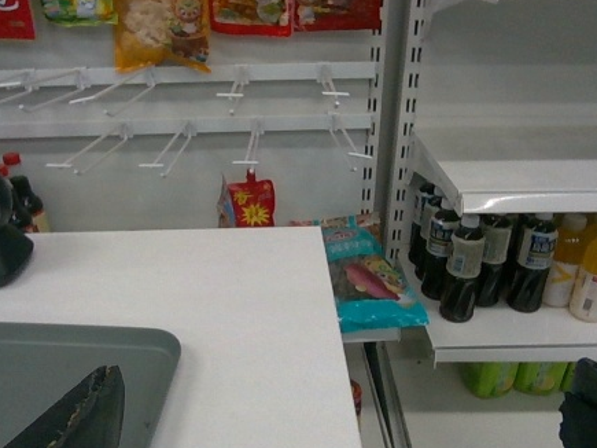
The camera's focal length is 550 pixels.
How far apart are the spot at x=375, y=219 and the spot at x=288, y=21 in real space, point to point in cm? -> 43.9
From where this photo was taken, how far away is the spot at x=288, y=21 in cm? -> 98.4
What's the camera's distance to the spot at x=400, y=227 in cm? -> 120.4
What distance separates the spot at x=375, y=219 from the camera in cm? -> 118.5
